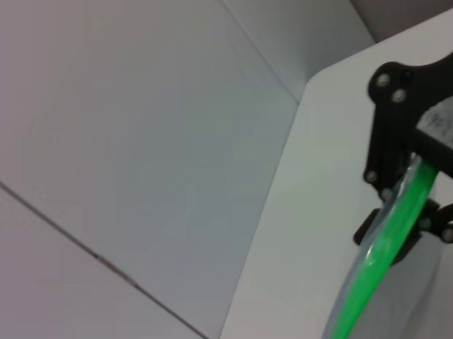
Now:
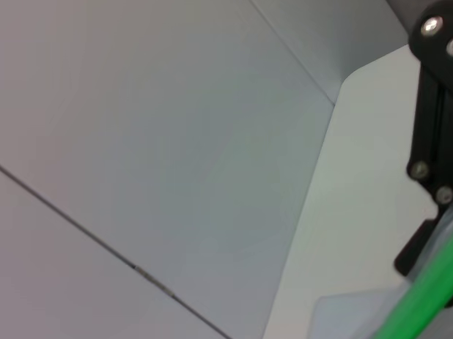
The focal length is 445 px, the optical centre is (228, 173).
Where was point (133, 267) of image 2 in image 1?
[96, 257]
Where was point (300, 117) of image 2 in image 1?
[265, 115]
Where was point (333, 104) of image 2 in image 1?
[297, 102]
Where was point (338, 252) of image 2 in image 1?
[296, 244]
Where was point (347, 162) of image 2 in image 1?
[308, 159]
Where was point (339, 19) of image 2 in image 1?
[305, 21]
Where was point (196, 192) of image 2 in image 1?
[161, 185]
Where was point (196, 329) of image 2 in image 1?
[158, 318]
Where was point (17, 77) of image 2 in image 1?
out of view
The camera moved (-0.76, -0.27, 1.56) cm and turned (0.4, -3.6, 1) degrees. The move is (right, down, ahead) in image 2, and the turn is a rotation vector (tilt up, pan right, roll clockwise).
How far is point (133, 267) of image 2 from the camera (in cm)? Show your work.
Match in image 1: (96, 257)
Lens distortion: small
Corrected for the turn = (96, 257) rotated by (-0.4, 3.6, -1) degrees = (127, 261)
Disparity in x = 127 − 133 = -6 px, too small to triangulate
Depth by eye ≈ 37.7 cm
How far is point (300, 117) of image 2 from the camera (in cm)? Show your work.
Match in image 1: (265, 115)
Lens distortion: small
Corrected for the turn = (265, 115) rotated by (-0.4, 3.6, -1) degrees = (292, 117)
Disparity in x = 292 − 300 = -8 px, too small to triangulate
Depth by eye ≈ 59.8 cm
